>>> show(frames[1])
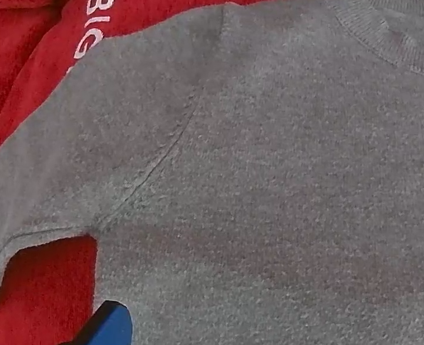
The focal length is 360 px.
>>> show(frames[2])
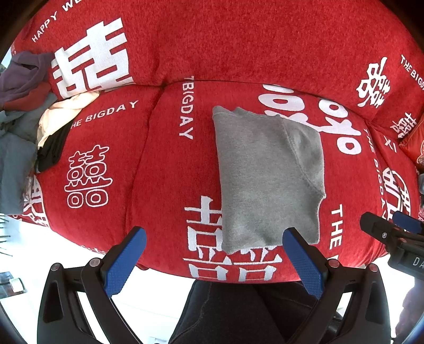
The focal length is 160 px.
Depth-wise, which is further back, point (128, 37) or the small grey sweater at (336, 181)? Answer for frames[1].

point (128, 37)

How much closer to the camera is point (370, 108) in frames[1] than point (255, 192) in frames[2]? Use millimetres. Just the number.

72

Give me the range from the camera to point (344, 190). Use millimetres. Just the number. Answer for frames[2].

314

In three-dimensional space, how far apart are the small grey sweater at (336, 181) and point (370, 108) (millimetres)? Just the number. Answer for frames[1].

54

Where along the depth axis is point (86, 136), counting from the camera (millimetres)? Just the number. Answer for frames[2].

389

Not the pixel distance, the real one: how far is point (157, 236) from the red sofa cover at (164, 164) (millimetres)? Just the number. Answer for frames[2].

162

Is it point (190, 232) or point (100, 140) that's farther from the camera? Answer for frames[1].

point (100, 140)

